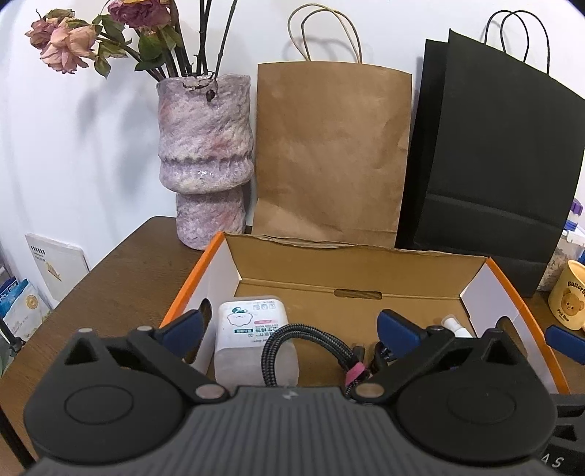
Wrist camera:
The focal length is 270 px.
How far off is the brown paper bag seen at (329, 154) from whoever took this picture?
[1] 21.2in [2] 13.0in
2
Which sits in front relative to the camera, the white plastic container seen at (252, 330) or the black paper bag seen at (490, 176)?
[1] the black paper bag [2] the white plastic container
2
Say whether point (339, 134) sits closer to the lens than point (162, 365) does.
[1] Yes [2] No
2
